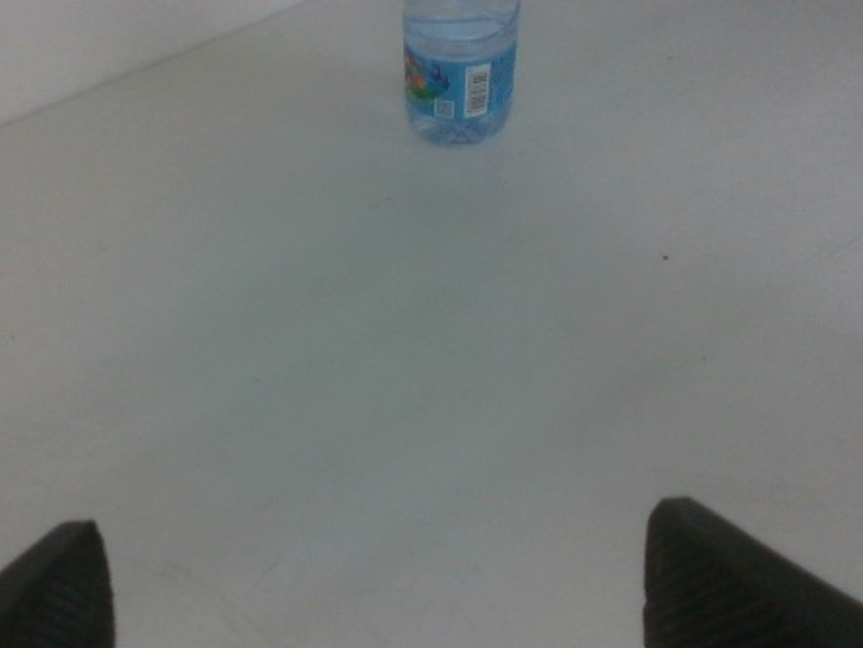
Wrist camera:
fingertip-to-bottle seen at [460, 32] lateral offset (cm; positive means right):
5
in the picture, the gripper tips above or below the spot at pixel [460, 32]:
below
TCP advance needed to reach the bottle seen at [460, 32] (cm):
41
